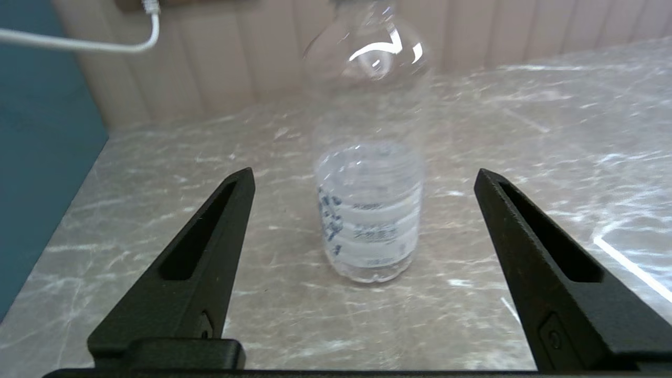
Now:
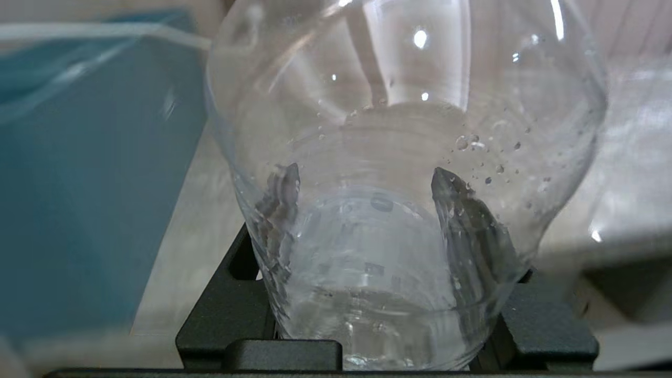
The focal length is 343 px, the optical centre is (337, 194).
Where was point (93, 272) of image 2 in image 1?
out of view
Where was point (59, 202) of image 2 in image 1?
out of view
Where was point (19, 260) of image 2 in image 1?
out of view
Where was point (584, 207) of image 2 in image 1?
out of view
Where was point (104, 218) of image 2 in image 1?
out of view
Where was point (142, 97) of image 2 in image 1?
out of view
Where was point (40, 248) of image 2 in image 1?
out of view
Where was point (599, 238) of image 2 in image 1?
out of view
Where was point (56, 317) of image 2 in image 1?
out of view
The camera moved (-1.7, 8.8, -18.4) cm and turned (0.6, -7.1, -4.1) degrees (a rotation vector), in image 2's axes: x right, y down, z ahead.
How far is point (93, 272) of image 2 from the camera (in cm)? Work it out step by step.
Same point in image 1: out of view, so can't triangulate
Estimated depth ≈ 24.8 cm
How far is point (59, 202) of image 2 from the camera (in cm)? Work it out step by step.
Same point in image 1: out of view, so can't triangulate
Estimated depth ≈ 21.6 cm
